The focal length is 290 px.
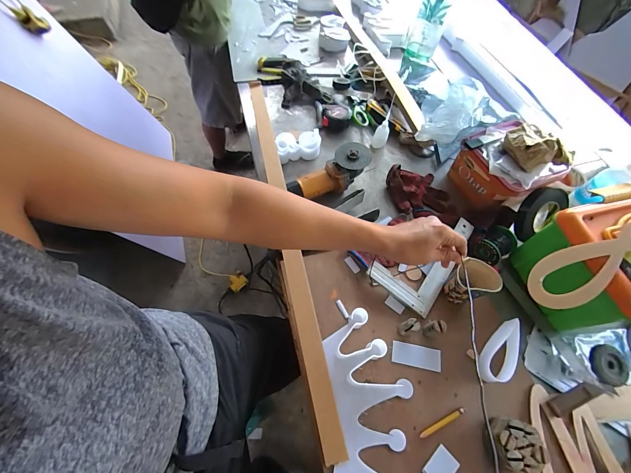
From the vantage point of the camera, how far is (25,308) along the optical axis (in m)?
0.207

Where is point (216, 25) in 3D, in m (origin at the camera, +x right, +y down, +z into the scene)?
(-0.316, -0.672, 0.930)

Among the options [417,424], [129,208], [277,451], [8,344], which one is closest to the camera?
[8,344]

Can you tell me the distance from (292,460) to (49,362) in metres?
1.110

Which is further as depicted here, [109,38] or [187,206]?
[109,38]

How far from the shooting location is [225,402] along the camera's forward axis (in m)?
0.471

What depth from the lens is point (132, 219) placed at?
0.909ft

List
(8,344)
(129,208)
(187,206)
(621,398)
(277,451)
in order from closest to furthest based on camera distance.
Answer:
1. (8,344)
2. (129,208)
3. (187,206)
4. (621,398)
5. (277,451)

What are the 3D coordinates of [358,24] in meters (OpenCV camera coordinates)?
(0.162, -0.808, 1.113)

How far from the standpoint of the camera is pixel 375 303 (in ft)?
1.972

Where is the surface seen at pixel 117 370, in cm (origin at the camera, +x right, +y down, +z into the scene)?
(-20.6, 14.0, 30.5)

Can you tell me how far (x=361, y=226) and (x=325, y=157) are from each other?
417mm

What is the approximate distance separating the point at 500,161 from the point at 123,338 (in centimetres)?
76.8

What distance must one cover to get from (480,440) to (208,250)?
1.268 meters

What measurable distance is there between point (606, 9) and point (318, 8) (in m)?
1.564

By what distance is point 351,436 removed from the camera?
48.6cm

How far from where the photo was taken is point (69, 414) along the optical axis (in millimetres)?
262

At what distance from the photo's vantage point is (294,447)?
1.084 m

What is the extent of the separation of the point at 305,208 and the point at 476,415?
0.474 metres

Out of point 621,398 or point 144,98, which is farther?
point 144,98

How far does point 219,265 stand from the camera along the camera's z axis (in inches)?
54.92

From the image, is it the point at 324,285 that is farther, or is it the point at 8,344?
the point at 324,285

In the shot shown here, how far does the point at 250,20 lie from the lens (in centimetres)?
107.3
